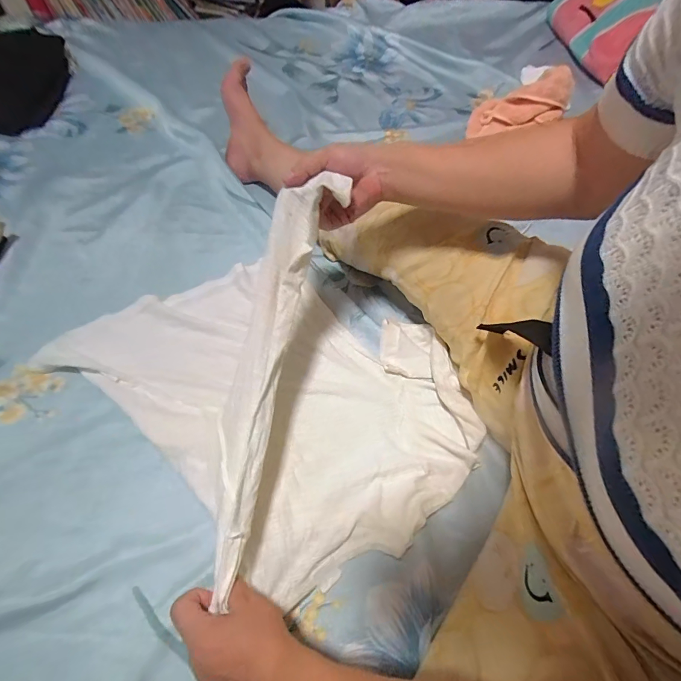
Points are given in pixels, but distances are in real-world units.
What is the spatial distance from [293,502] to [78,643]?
9.85 inches

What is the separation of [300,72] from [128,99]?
1.266 ft

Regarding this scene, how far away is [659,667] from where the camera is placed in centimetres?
27.7

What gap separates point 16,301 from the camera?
23.14 inches

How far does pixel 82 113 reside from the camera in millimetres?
796

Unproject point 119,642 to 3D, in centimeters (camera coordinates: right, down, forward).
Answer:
(-22.6, 30.7, 39.0)

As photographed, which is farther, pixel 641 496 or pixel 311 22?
pixel 311 22

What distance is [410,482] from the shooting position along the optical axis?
0.467 m

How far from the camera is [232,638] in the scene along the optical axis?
32.3 cm

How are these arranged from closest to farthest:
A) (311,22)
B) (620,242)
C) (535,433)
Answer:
(620,242) < (535,433) < (311,22)

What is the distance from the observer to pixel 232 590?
0.356 metres

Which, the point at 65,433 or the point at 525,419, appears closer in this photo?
the point at 525,419

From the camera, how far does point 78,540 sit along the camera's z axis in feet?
1.427

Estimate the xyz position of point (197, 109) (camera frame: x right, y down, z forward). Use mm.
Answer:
(-301, -487, 809)

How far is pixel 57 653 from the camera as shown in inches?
15.20

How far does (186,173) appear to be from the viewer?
713 millimetres

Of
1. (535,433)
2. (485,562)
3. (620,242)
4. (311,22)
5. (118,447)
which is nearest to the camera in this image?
(620,242)

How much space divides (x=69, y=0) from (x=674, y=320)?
1.924 m

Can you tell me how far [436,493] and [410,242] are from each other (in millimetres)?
315

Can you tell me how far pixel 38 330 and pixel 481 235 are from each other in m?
0.645

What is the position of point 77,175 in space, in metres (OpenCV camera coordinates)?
(-0.494, -0.310, 0.720)
